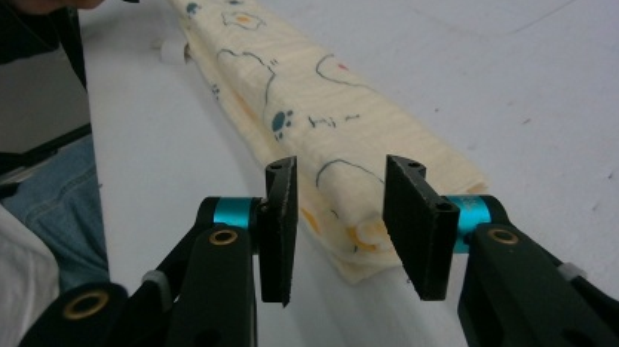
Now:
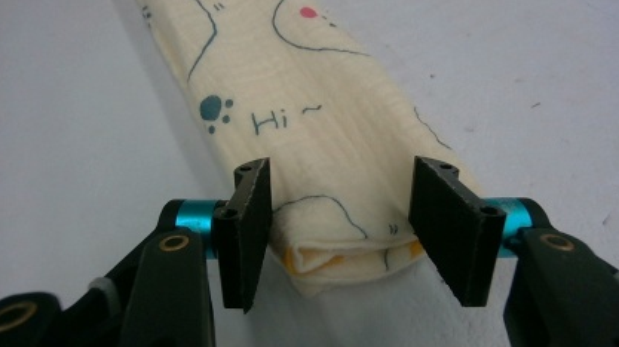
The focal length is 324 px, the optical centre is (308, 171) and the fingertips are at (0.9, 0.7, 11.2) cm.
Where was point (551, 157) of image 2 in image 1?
[543, 162]
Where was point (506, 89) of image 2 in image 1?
[500, 112]
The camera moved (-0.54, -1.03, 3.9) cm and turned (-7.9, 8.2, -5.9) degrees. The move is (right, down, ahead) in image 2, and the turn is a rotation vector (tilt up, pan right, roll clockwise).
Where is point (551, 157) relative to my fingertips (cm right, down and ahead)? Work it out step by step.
Match in image 1: (543, 162)
Lens distortion: small
Corrected for the turn = (543, 162) rotated by (7.9, -8.2, 5.9) degrees = (482, 140)
Disparity in x = 482 − 551 = -69 px
Pixels from centre = 482 − 308 = 174 px
Depth = (focal length × move right − pixels from centre × move ahead) ÷ disparity = (324 × (-0.54) − 174 × 3.9) ÷ (-69) = (-174.96 − 678.6) ÷ (-69) = -853.56 ÷ (-69) = 12.4 cm
Right of the camera = (x − centre x) × depth ÷ focal length = (551 − 308) × 12.4 ÷ 324 = 9.3 cm
Down from the camera = (y − centre y) × depth ÷ focal length = (157 − 171) × 12.4 ÷ 324 = -0.5 cm
From the fingertips = (right, down, depth) − fingertips = (9.3, -0.5, 12.4) − (0.9, 0.7, 11.2) = (8.4, -1.2, 1.2) cm
Between the fingers? no
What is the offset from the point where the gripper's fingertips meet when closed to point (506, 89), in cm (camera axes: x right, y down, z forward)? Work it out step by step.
Match in image 1: (500, 112)
Lens distortion: small
Corrected for the turn = (500, 112) rotated by (7.9, -8.2, 5.9) degrees = (453, 88)
Disparity in x = 453 − 506 = -53 px
Pixels from centre = 453 − 308 = 145 px
Depth = (focal length × move right − pixels from centre × move ahead) ÷ disparity = (324 × (-0.54) − 145 × 3.9) ÷ (-53) = (-174.96 − 565.5) ÷ (-53) = -740.46 ÷ (-53) = 14.0 cm
Right of the camera ≈ 8.7 cm
Down from the camera ≈ -3.6 cm
From the fingertips = (right, down, depth) − fingertips = (8.7, -3.6, 14.0) − (0.9, 0.7, 11.2) = (7.8, -4.3, 2.8) cm
Between the fingers? no
